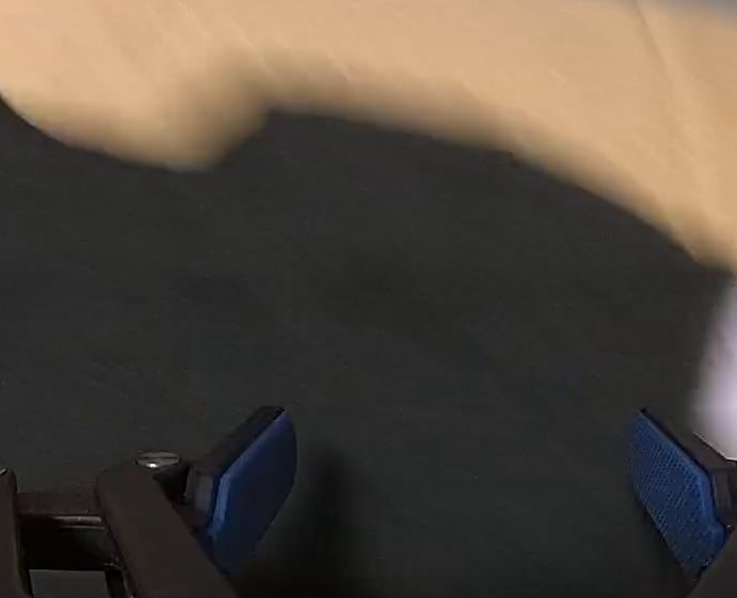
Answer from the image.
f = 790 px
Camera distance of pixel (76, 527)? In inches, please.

~3.6 in

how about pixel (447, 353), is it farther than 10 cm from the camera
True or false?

true

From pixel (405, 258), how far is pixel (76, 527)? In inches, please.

~5.5 in

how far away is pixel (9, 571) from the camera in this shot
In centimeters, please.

~7.1 cm

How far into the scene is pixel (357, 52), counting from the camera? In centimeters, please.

~29.5 cm

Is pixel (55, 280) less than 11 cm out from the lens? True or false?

false

